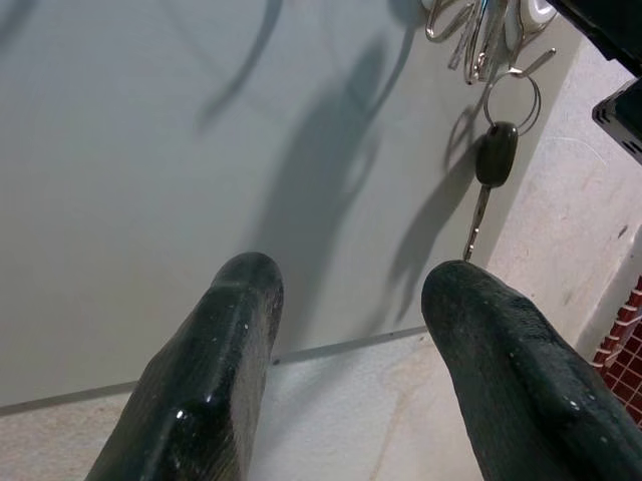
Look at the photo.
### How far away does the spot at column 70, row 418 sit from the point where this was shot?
It's 16.6 cm away.

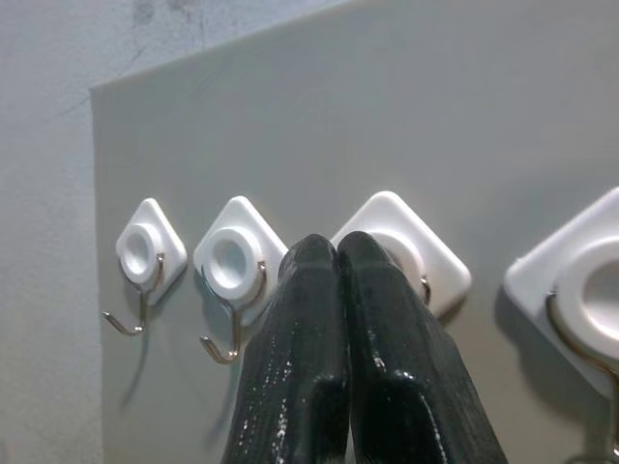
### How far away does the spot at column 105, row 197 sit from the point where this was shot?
It's 18.5 cm away.

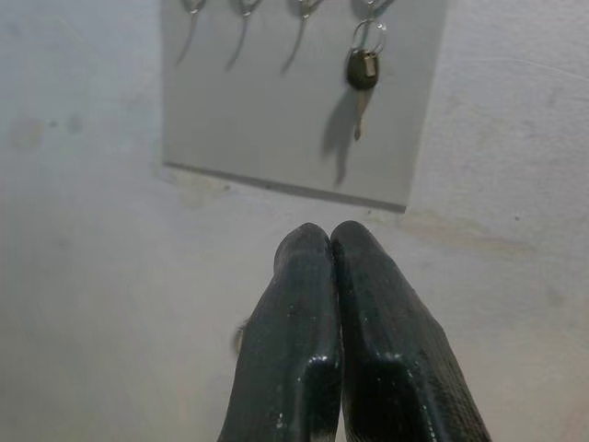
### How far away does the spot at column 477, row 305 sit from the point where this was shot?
It's 35.8 cm away.

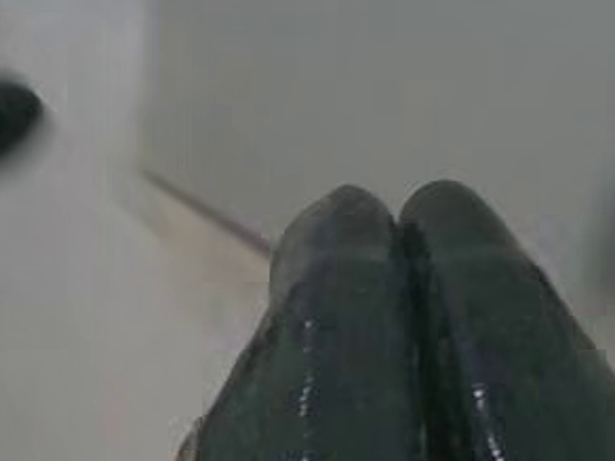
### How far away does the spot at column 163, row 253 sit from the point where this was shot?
It's 33.2 cm away.

